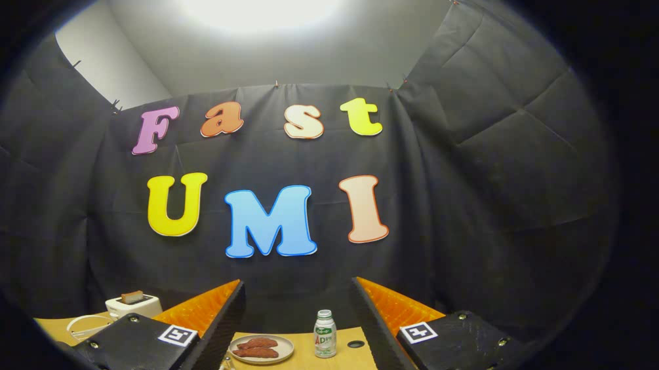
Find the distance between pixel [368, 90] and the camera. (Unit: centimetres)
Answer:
113.3 centimetres
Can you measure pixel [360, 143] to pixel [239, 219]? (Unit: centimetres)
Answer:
64.3 centimetres
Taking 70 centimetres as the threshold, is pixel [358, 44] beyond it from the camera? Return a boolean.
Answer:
True
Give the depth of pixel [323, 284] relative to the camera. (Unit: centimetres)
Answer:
70.1 centimetres
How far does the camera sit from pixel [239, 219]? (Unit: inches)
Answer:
29.5 inches
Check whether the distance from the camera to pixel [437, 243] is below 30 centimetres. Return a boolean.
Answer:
False
